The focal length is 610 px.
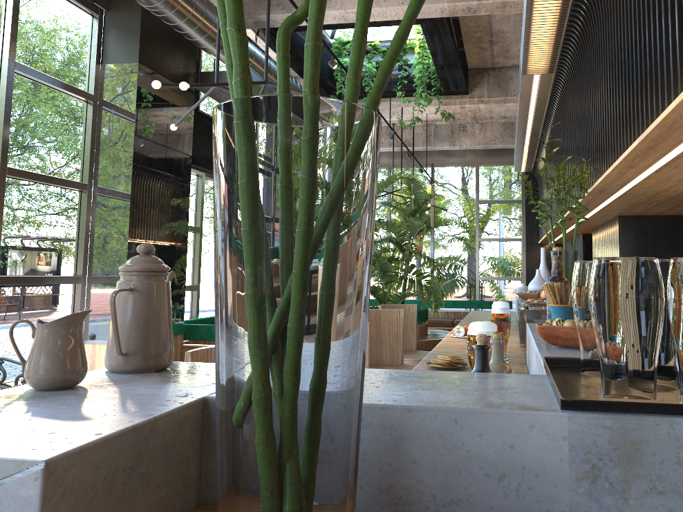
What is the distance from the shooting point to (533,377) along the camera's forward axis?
3.54 ft

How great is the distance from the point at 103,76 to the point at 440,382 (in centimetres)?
560

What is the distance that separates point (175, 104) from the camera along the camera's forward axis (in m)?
6.31

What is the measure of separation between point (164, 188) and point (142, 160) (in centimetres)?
45

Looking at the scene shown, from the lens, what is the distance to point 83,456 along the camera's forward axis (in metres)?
0.69

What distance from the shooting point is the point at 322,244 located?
66 centimetres

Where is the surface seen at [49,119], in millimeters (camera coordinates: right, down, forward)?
(-2414, -1144, 5290)

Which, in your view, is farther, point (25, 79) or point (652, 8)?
point (25, 79)

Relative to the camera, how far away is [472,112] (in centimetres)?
1127

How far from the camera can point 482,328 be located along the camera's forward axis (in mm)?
2064

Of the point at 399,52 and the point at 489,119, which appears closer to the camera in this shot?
the point at 399,52

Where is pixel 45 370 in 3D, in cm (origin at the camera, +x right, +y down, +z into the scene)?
(-44, 17, 98)

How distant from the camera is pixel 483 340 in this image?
1198mm

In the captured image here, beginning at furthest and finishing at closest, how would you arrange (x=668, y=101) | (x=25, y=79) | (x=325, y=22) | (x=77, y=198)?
(x=325, y=22), (x=77, y=198), (x=25, y=79), (x=668, y=101)

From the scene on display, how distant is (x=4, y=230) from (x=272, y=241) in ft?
16.1

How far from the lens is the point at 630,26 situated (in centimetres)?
311

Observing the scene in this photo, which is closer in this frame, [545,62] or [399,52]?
[399,52]

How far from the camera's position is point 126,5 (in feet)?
18.8

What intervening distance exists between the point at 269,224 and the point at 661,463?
58 cm

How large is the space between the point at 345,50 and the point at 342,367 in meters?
8.76

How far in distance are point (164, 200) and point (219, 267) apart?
18.8 ft

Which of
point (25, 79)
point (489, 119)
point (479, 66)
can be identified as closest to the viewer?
point (25, 79)

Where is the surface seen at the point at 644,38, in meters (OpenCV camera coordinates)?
(1.48, -1.06, 2.81)
